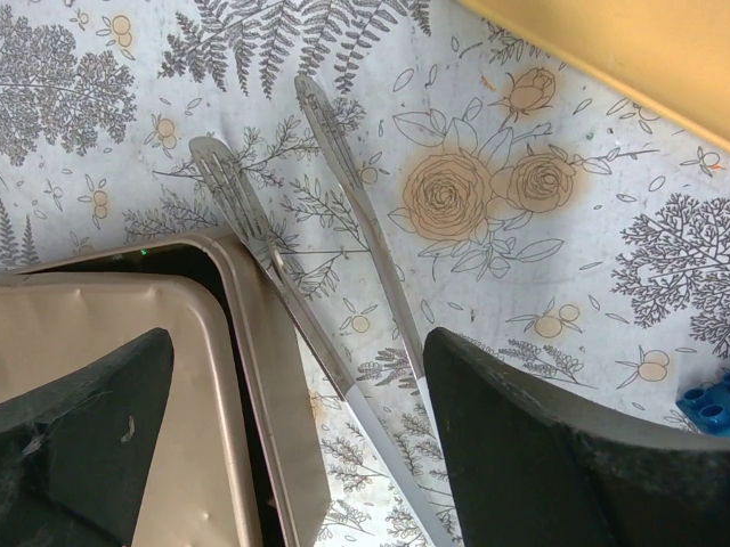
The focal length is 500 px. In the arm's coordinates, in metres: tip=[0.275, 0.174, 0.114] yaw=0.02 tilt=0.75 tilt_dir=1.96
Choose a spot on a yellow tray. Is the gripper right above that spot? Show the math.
Yellow tray: at (680, 51)
Spot straight below the gripper: (367, 276)
Gap right in the image: about 0.123 m
Gap up in the image: about 0.098 m
Image right, in the arm's axes = (cos(yaw), sin(yaw)) = (cos(0.02), sin(0.02)) = (1.000, 0.020)
Image up, in the arm's axes = (-sin(yaw), cos(yaw)) = (-0.020, 1.000)
Move = gap right * image right + gap up * image up = 0.123 * (1.000, 0.020) + 0.098 * (-0.020, 1.000) = (0.121, 0.100) m
New position = tip + move = (0.275, 0.174) + (0.121, 0.100) = (0.396, 0.274) m
Length of the move = sqrt(0.121^2 + 0.100^2) = 0.157 m
Lined up (within 0.02 m)? 0.157 >= 0.02, so no
